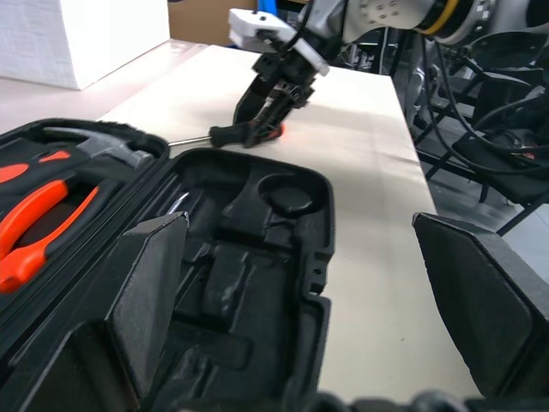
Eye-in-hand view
Between point [274, 34] and point [140, 177], the lens is nearest to point [140, 177].
From the lens, point [407, 185] is about 0.346 m away.
The camera is separated from point [407, 190] by 0.340 m.
